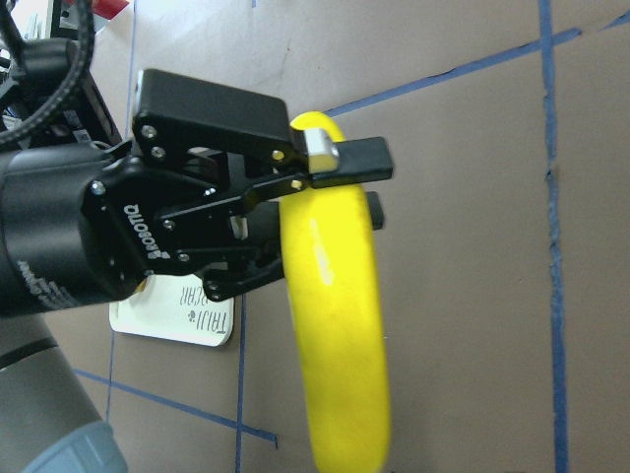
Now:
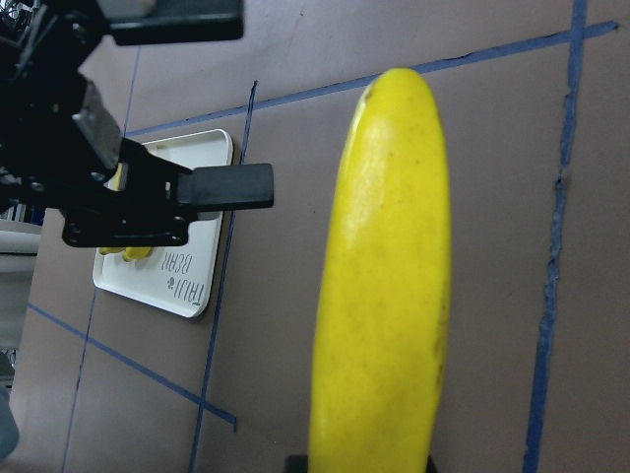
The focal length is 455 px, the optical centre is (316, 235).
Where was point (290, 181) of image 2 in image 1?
hidden
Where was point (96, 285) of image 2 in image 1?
[114, 329]
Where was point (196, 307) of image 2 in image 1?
[221, 336]
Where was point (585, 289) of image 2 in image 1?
[587, 265]
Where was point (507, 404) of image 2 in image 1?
[533, 379]
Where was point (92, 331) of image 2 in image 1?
[115, 375]
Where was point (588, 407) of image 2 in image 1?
[606, 370]
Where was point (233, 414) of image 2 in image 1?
[272, 432]
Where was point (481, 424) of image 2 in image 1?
[513, 401]
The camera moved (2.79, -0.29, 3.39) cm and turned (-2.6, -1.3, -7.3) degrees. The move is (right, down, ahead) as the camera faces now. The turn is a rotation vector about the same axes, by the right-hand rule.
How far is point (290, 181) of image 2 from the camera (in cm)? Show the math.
Same point in image 1: hidden, so can't triangulate
Depth ≈ 54.3 cm
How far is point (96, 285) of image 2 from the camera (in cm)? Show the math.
Same point in image 1: (114, 329)
Lens distortion: small
Corrected for the turn = (114, 329) rotated by (2.6, 1.3, 7.3) degrees = (119, 282)
Parallax in x = 119 - 96 = 23 px
Pixels from centre = 119 - 316 = -197 px
Depth = (focal length × move right - pixels from centre × move ahead) / parallax = (455 × 2.79 - (-197) × 3.39) / 23 = (1269.45 - (-667.83)) / 23 = 1937.28 / 23 = 84.2 cm
